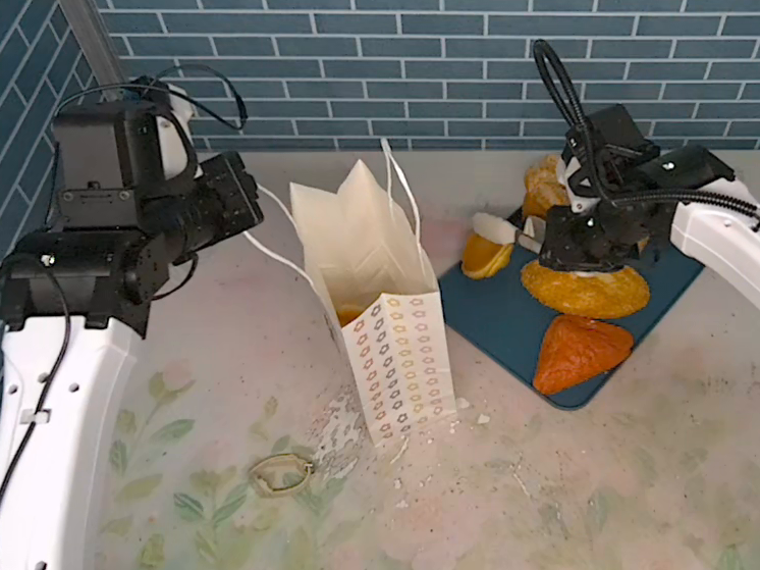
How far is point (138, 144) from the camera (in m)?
0.522
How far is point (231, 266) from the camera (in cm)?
109.7
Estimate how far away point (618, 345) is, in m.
0.982
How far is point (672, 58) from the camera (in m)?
1.139
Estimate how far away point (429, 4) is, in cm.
107.3
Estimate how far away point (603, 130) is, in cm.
70.5
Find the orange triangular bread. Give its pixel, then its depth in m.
(573, 351), 0.955 m
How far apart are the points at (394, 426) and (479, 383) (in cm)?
13.2
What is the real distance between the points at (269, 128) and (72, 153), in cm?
76.5
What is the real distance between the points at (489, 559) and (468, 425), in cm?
16.3
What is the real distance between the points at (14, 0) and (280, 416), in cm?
62.0
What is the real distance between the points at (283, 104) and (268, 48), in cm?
10.6
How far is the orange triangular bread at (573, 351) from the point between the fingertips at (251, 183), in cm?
45.7
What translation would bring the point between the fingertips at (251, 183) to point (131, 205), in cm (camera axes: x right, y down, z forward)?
-1.3, 2.6, -22.0
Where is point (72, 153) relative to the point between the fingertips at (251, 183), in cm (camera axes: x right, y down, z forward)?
-4.9, -0.8, -22.8
